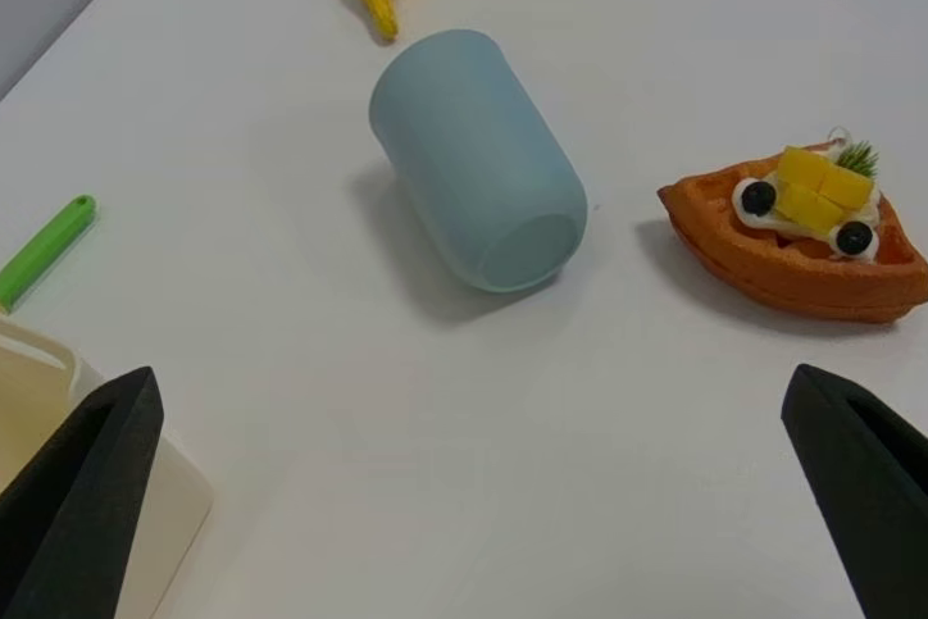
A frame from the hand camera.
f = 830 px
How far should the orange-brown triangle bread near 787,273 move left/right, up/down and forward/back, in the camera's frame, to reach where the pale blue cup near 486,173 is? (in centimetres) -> 12.2cm to the left / 4.3cm up / 0.8cm forward
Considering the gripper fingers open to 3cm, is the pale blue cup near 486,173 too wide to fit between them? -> yes
